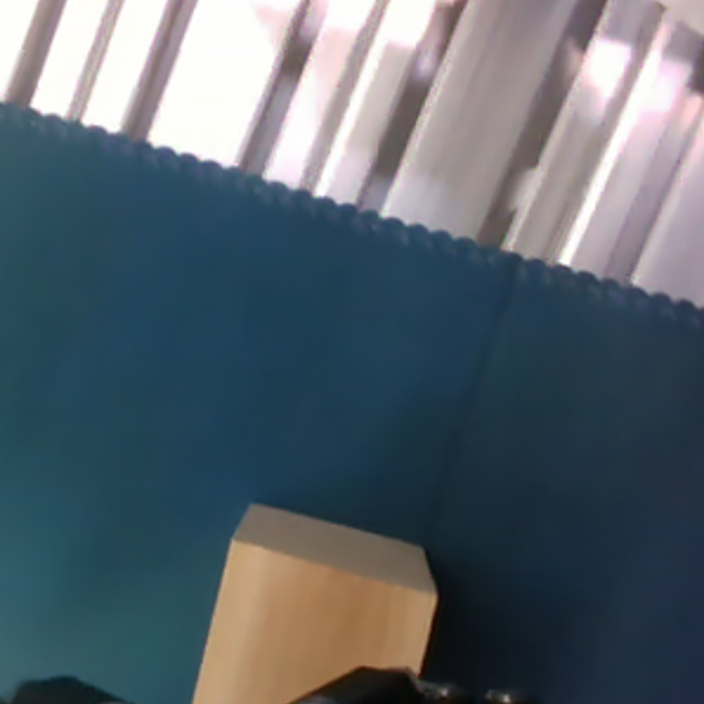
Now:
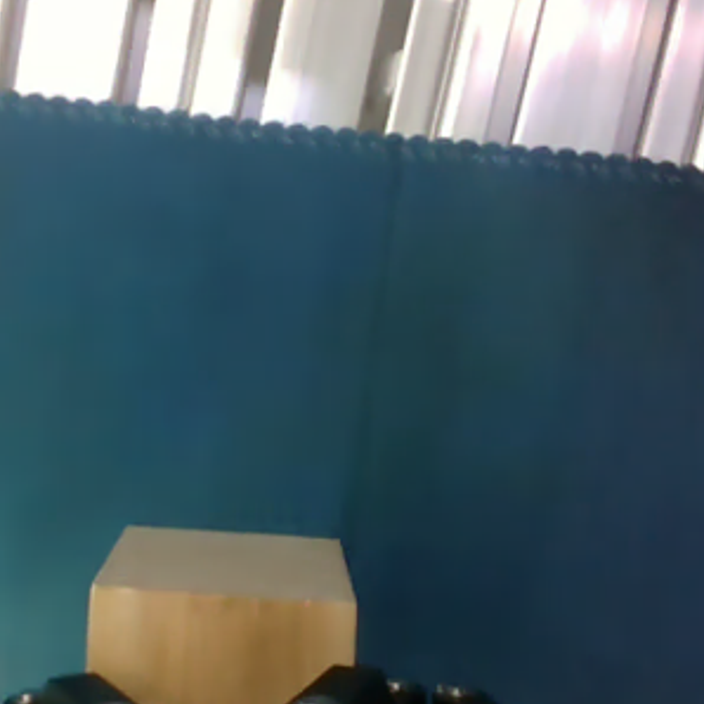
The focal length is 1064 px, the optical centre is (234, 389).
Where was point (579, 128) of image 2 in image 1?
[702, 279]
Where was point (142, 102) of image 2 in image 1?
[268, 175]
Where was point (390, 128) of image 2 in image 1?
[511, 244]
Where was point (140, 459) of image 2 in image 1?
[199, 523]
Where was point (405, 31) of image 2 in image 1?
[541, 150]
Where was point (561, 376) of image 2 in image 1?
[637, 523]
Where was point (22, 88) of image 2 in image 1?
[155, 140]
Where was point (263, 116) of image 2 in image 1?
[384, 210]
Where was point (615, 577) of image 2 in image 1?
out of view
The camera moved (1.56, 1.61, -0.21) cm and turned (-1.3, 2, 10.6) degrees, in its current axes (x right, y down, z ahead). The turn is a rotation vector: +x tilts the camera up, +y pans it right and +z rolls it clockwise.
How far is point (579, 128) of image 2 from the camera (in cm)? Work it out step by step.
Match in image 1: (702, 279)
Lens distortion: small
Without the rotation = (702, 279) rotated by (1.3, -2, -10.6) degrees = (630, 176)
Disparity in x = 630 - 579 = 51 px
Pixels from centre = 630 - 234 = 396 px
Depth = (focal length · move right - pixels from centre · move ahead) / disparity = (1064 · 1.56 - 396 · (-0.21)) / 51 = (1659.84 - (-83.16)) / 51 = 1743 / 51 = 34.2 cm
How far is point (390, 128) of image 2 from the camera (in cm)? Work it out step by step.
Match in image 1: (511, 244)
Lens distortion: small
Without the rotation = (511, 244) rotated by (1.3, -2, -10.6) degrees = (440, 176)
Disparity in x = 440 - 390 = 50 px
Pixels from centre = 440 - 234 = 206 px
Depth = (focal length · move right - pixels from centre · move ahead) / disparity = (1064 · 1.56 - 206 · (-0.21)) / 50 = (1659.84 - (-43.26)) / 50 = 1703.1 / 50 = 34.1 cm
